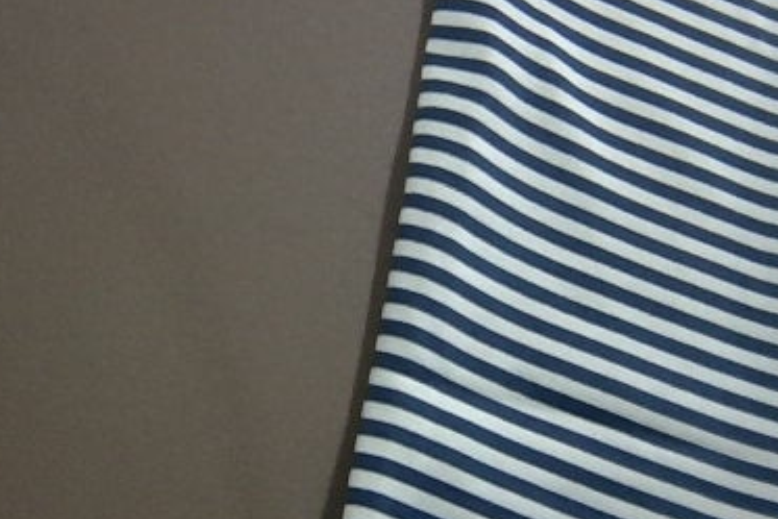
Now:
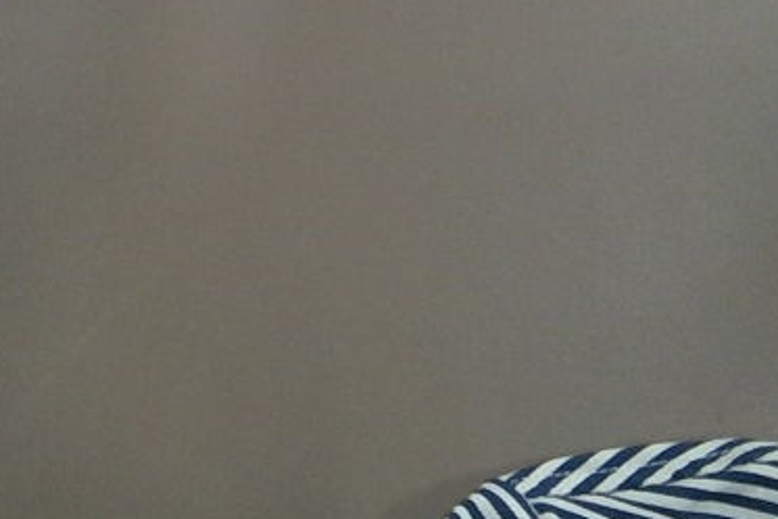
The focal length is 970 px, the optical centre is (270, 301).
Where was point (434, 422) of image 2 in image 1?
out of view
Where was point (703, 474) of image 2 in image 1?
out of view
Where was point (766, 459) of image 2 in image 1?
out of view
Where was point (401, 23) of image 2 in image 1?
out of view
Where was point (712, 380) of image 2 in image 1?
out of view
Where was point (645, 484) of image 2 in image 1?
out of view
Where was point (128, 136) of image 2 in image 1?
out of view
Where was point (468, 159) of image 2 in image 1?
out of view
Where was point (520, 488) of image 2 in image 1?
out of view
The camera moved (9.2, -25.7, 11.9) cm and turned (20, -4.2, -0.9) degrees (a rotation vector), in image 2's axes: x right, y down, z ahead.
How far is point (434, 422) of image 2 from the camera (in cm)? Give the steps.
Match in image 1: out of view, so can't triangulate
Depth ≈ 24.8 cm
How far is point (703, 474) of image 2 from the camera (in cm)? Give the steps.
Match in image 1: out of view, so can't triangulate
Depth ≈ 24.1 cm
